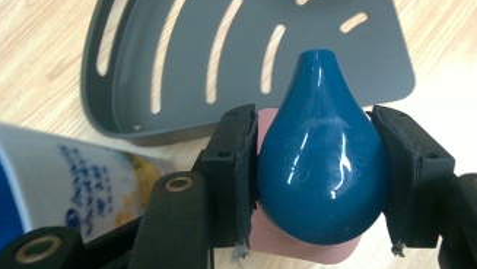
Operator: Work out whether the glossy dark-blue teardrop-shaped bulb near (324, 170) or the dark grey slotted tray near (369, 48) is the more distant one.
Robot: the dark grey slotted tray
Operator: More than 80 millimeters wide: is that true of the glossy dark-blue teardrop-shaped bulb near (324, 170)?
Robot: no
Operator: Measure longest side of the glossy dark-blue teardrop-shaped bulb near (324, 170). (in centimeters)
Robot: about 5.7 centimeters
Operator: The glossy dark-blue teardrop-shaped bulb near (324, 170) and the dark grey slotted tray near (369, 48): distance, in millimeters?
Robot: about 178 millimeters
